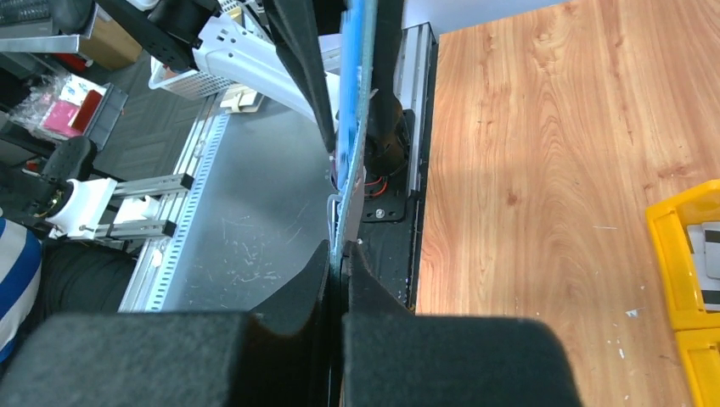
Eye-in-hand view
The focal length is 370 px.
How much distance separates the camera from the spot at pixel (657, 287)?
It's about 36.1 cm away.
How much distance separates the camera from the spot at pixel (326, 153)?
It's about 64.9 cm away.
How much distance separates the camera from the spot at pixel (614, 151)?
It's about 43.7 cm away.
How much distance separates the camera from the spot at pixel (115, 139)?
It's about 301.4 cm away.
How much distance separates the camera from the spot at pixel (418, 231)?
It's about 50.9 cm away.
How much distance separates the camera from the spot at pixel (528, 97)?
It's about 52.2 cm away.
